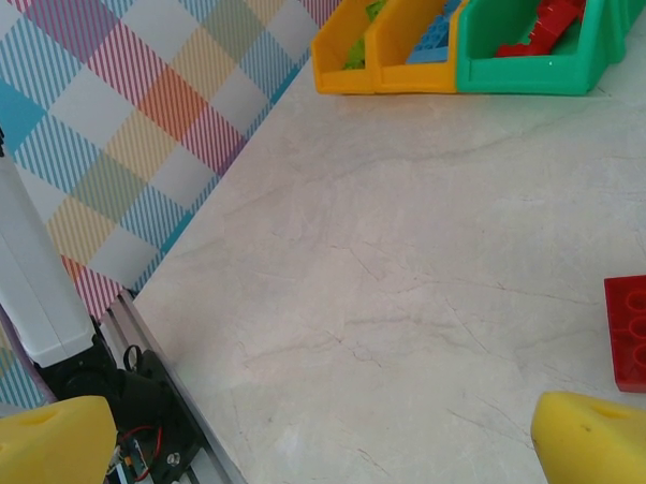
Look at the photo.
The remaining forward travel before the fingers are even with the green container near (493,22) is 39.2 cm.
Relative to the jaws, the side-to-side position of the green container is 16.8 cm to the right.
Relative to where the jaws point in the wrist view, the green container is 9.8 cm up.
